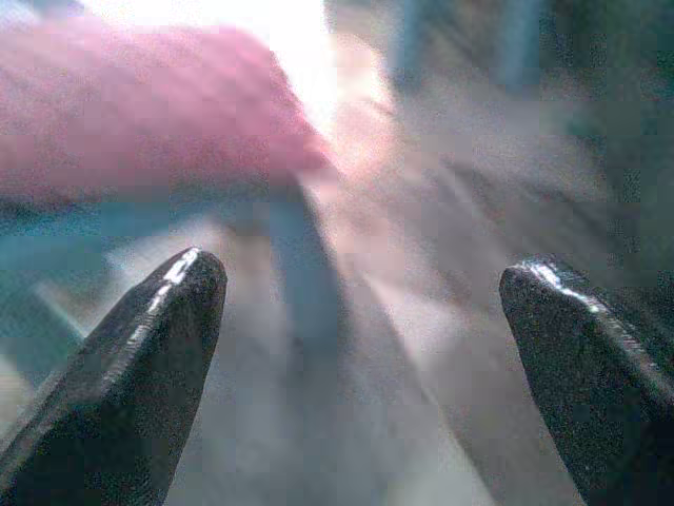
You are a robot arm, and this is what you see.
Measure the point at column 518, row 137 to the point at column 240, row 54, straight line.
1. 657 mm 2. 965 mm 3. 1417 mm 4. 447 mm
1. 657 mm
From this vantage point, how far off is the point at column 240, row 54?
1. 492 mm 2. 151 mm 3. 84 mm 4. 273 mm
4. 273 mm
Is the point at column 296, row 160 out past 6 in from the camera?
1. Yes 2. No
1. Yes
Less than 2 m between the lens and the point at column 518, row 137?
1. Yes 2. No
1. Yes
